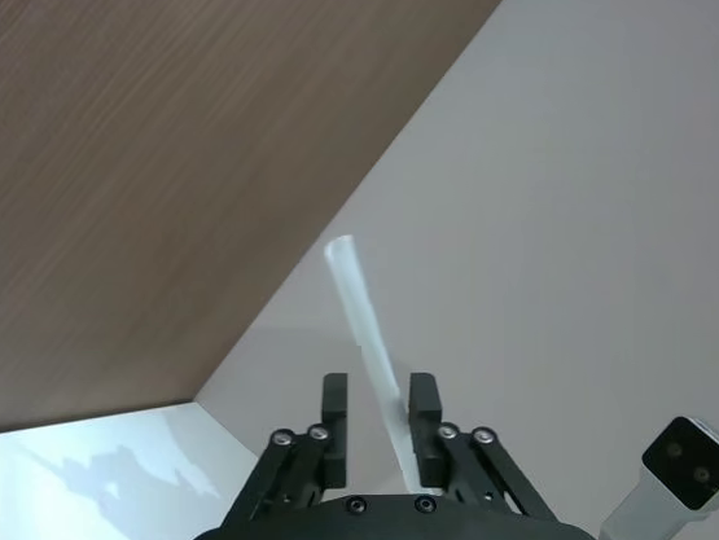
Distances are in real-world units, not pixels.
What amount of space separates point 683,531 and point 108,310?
74.3 cm

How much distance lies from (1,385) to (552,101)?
0.75 meters

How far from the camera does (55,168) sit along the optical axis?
0.32 metres

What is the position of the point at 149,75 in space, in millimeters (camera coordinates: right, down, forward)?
(-138, -128, 338)

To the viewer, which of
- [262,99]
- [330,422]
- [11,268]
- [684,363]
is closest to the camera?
[330,422]

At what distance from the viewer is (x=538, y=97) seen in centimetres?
75.5

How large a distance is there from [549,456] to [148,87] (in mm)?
663

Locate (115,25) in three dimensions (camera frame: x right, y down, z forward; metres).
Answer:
(-0.140, -0.141, 0.295)

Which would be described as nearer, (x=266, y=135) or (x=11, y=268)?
(x=11, y=268)

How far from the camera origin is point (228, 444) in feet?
2.42

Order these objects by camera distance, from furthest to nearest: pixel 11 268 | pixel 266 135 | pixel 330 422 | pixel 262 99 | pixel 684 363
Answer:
pixel 684 363 → pixel 266 135 → pixel 262 99 → pixel 11 268 → pixel 330 422

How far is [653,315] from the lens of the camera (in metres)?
0.69

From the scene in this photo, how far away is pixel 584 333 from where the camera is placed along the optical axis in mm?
707

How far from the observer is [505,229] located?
74.3cm

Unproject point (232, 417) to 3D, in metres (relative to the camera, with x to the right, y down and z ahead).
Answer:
(-0.196, 0.228, 0.780)

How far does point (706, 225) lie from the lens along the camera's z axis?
68.5cm

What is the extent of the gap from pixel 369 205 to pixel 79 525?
0.55m

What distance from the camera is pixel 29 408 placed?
456mm

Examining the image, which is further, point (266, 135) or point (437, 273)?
point (437, 273)

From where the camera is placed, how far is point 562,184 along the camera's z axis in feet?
2.40

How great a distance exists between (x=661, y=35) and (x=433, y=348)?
552mm

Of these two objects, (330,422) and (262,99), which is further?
(262,99)

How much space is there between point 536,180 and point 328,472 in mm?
671
